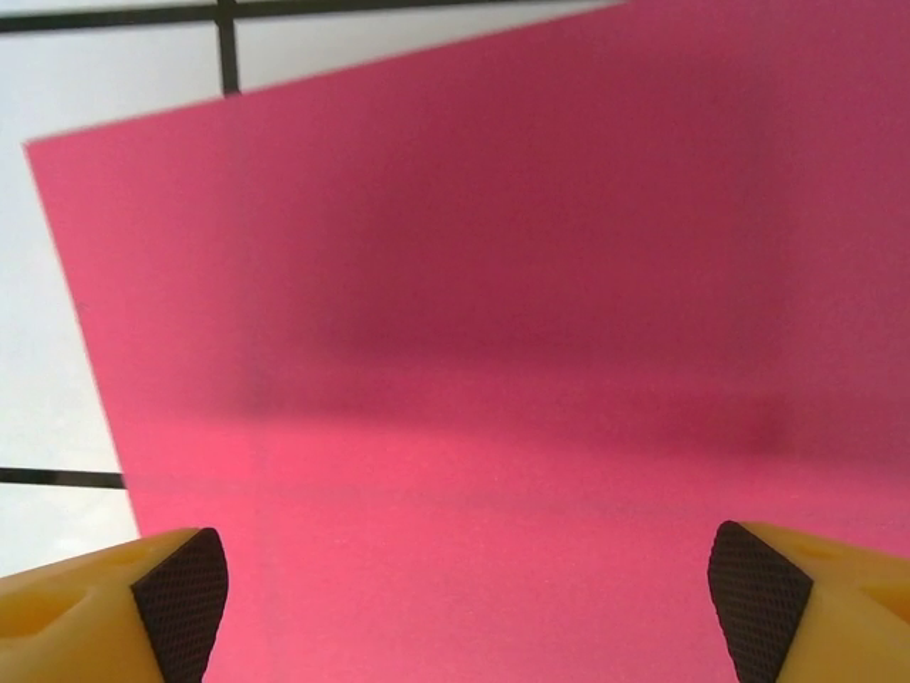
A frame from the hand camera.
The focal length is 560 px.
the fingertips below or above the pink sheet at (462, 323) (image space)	below
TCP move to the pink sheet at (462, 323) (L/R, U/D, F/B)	0.00 meters to the left, 0.03 meters up, 0.04 meters forward
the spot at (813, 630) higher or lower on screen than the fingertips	lower
